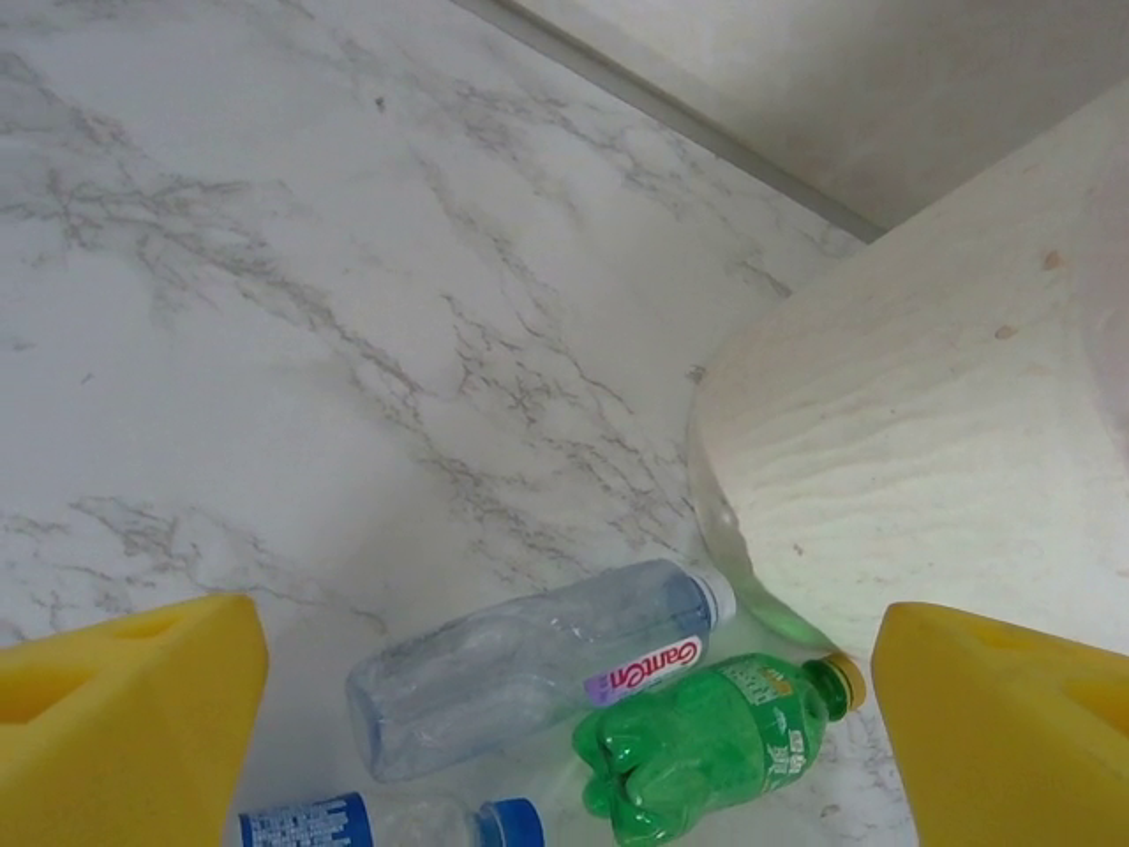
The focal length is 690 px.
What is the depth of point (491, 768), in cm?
31.1
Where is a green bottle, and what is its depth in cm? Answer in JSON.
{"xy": [702, 745], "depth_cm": 29.8}
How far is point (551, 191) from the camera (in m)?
0.405
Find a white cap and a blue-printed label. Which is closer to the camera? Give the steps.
White cap: pixel (715, 586), depth ≈ 34.0 cm
Blue-printed label: pixel (336, 821), depth ≈ 24.1 cm
Compare the depths: 24.1 < 34.0
Closer: blue-printed label
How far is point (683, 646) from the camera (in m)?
0.310
